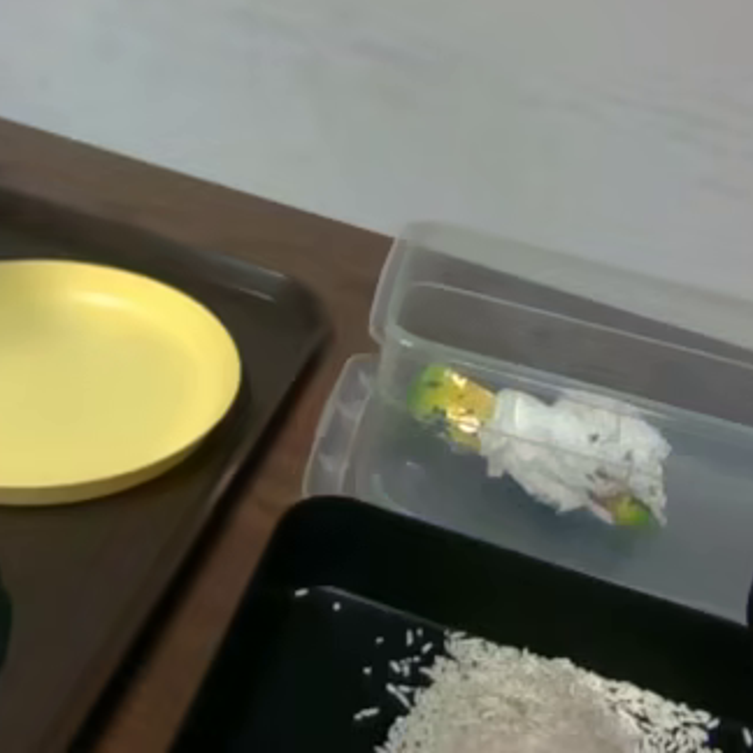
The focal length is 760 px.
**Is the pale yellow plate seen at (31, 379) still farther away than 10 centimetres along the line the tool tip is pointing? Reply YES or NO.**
YES.

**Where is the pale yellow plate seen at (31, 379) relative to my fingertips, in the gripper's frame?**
Left by 16.5 centimetres, then down by 10.5 centimetres, then forward by 25.5 centimetres.

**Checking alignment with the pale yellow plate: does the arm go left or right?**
Left.

